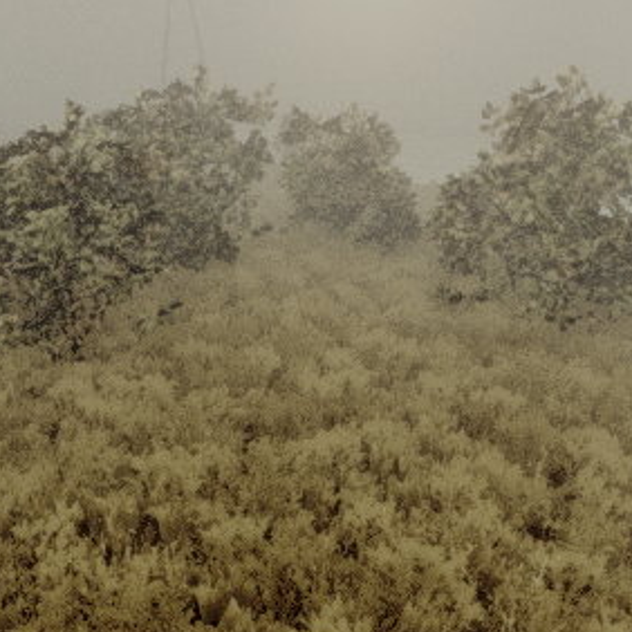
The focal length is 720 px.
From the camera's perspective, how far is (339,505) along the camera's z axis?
6.77m

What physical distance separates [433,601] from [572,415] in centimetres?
412

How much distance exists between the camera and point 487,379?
9138mm

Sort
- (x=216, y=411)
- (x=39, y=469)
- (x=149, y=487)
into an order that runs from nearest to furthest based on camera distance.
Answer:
(x=39, y=469)
(x=149, y=487)
(x=216, y=411)

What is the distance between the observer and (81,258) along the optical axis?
8857 mm

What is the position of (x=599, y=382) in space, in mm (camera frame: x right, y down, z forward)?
(3133, 764, 8960)

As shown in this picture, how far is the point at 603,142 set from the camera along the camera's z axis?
36.1 feet

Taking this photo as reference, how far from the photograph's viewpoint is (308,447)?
6774 millimetres

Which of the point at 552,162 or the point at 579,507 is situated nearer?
the point at 579,507

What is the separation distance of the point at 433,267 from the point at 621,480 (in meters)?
8.61

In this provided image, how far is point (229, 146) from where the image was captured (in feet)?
46.7

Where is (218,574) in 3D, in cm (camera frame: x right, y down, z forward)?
(-76, 193, 528)

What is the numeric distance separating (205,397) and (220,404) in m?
0.52

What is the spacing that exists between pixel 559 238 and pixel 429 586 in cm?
690

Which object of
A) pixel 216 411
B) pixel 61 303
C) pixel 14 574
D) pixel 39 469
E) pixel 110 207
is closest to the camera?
pixel 14 574

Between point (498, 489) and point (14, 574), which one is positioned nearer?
point (14, 574)

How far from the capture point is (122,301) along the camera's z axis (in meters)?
10.6

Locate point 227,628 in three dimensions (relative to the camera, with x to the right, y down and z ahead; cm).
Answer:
(-62, 211, 479)

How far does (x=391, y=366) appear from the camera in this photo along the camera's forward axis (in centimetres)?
986

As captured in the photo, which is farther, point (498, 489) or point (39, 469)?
point (498, 489)

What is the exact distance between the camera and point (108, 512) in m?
5.73
